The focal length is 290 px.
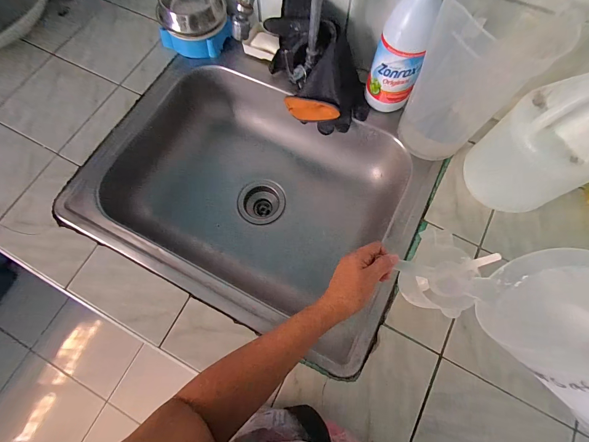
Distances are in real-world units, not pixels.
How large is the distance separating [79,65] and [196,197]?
42.6 cm

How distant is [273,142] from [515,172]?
1.651 ft

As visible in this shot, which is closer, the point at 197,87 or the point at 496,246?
the point at 496,246

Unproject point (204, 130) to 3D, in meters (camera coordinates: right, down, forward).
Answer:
(-0.224, -0.224, 0.714)

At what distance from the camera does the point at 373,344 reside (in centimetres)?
46.4

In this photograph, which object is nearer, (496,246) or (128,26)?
(496,246)

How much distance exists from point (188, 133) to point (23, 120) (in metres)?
0.323

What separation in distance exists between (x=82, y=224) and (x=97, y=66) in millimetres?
401

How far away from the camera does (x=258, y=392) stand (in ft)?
1.044

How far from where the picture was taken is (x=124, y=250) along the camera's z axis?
52.6 centimetres

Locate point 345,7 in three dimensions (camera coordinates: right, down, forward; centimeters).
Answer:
(9.4, -39.9, 55.0)

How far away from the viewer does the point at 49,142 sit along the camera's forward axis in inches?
23.41

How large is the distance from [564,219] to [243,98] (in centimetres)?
69.8

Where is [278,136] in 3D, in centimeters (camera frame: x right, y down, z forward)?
(-4.2, -21.2, 72.7)

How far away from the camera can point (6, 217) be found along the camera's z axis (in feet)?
1.645

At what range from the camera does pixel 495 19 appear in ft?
1.454

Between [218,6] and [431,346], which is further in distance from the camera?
[218,6]

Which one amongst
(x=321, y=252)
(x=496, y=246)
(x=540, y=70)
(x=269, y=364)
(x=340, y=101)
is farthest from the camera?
(x=321, y=252)

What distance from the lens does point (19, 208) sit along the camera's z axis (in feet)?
1.716

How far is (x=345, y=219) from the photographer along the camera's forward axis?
0.696 metres

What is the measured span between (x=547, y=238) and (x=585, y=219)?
85 mm

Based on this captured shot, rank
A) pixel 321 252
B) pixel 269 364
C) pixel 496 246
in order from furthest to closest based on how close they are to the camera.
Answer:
1. pixel 321 252
2. pixel 496 246
3. pixel 269 364

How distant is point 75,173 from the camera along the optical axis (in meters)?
0.568
